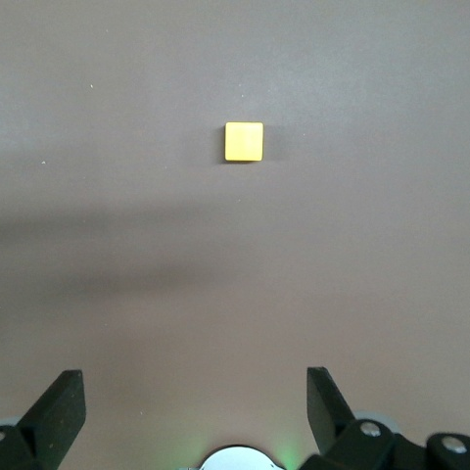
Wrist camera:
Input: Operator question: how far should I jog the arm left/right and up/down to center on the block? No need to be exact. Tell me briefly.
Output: Move 5 cm to the right and 15 cm up to align with the block.
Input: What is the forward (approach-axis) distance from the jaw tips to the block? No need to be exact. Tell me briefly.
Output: 37 cm from the fingertips.
